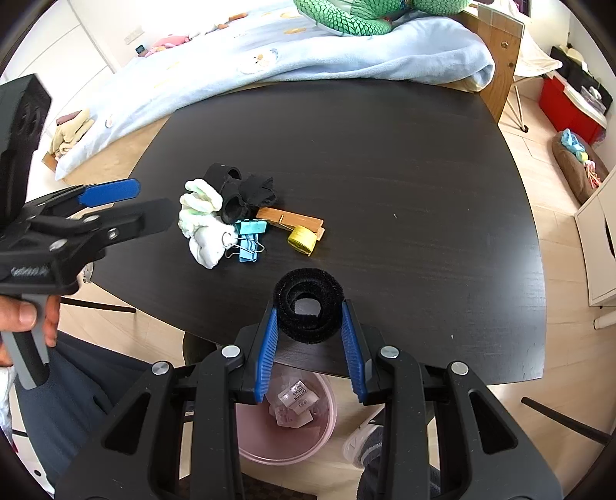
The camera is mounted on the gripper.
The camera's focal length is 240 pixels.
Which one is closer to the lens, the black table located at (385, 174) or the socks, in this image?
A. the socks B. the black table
A. the socks
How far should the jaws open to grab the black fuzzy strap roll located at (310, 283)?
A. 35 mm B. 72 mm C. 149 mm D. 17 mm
A. 35 mm
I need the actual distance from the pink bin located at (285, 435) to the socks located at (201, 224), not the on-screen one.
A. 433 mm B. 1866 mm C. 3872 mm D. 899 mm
A. 433 mm
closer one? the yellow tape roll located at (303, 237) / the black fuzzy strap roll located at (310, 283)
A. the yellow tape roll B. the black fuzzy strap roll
B. the black fuzzy strap roll
